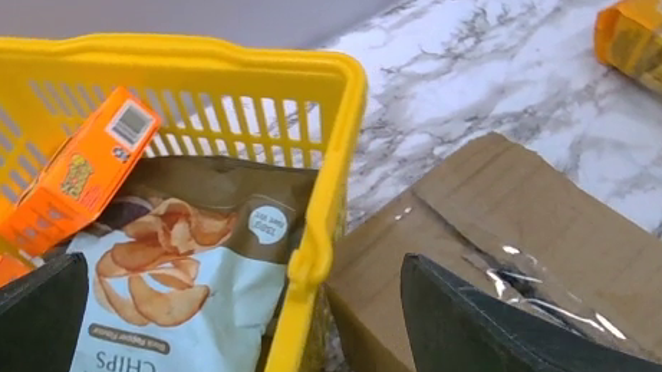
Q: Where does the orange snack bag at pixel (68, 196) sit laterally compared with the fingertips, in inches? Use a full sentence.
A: To be in line with the orange snack bag at pixel (68, 196), the fingertips should slide 4.9 inches to the left.
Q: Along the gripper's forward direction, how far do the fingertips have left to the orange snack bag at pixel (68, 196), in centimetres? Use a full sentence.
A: Along where the gripper points, the separation between its tips and the orange snack bag at pixel (68, 196) is 15.9 centimetres.
